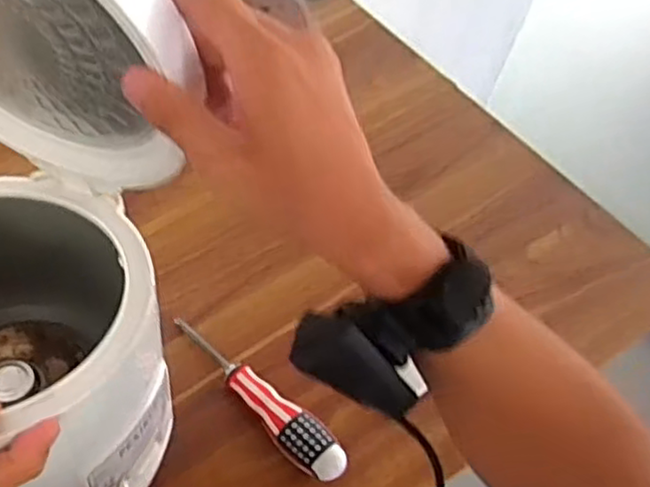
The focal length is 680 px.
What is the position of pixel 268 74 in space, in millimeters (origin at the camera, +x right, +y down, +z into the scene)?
(-25, -66, 291)

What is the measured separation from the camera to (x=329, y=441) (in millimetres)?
501

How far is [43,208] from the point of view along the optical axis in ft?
1.432

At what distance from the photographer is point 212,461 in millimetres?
504

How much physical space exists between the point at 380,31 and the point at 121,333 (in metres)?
0.590

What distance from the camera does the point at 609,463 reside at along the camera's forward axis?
36.4 cm

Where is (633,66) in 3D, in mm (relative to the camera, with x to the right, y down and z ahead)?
(531, -299, 1437)

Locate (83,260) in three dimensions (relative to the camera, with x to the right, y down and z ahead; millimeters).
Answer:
(-168, 11, 458)

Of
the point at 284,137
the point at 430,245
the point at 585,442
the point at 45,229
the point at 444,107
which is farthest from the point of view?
the point at 444,107

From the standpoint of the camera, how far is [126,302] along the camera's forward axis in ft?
1.203

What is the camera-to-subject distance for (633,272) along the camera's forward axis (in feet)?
2.207

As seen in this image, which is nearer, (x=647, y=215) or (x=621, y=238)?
(x=621, y=238)

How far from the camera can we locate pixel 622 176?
1.527m

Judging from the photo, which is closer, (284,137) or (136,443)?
(284,137)

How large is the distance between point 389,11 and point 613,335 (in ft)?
2.864

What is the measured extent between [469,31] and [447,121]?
2.593 feet

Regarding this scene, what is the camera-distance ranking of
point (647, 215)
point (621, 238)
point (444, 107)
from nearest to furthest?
point (621, 238) < point (444, 107) < point (647, 215)

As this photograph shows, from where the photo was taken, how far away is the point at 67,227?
447 mm

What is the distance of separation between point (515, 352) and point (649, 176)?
1224 millimetres

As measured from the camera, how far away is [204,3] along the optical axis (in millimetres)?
292

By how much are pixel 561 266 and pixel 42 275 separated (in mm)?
464

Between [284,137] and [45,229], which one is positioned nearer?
[284,137]

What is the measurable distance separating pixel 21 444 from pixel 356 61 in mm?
588
